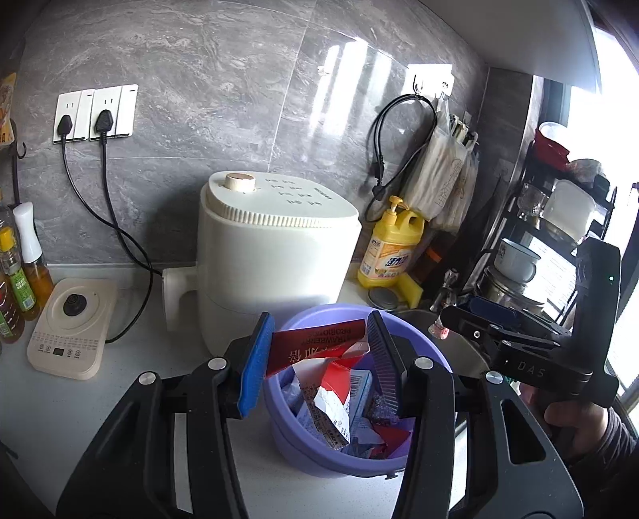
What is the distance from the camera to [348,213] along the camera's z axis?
0.294 metres

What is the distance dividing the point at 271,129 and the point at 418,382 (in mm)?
433

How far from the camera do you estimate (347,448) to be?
0.611 feet

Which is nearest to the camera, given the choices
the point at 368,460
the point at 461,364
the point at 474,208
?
the point at 368,460

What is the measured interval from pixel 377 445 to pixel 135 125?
554 millimetres

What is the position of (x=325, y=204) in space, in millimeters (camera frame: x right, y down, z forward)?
(8, -65, 304)

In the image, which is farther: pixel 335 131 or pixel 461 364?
pixel 461 364

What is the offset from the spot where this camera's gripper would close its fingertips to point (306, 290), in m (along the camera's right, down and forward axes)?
(-0.014, 0.007, 0.161)

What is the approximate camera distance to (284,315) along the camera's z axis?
0.291 meters

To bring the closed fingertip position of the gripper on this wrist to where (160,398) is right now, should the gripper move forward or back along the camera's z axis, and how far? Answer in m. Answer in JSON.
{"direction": "back", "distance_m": 0.074}

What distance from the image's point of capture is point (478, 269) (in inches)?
24.11

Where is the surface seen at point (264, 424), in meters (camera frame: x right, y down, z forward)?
(-0.074, 0.228, 0.269)

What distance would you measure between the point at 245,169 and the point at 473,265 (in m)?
0.634

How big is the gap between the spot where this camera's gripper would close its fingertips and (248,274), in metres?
0.140

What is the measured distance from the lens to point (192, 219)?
412mm

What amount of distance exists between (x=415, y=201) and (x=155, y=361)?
2.016ft

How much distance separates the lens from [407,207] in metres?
0.554

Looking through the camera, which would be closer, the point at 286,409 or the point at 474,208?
the point at 286,409

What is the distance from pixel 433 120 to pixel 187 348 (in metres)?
0.709

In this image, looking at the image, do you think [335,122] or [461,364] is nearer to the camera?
[335,122]

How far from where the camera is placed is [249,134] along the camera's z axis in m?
0.377

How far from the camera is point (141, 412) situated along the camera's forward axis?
0.151ft

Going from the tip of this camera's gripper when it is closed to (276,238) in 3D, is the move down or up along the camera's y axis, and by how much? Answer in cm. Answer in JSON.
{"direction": "up", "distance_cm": 5.2}

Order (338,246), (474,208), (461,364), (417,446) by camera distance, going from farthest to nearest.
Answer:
(474,208) > (461,364) > (338,246) > (417,446)

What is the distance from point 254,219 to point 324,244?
85 millimetres

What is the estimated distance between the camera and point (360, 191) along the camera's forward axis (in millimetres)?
544

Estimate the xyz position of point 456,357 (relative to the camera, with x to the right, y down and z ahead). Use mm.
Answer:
(355, 262, 523)
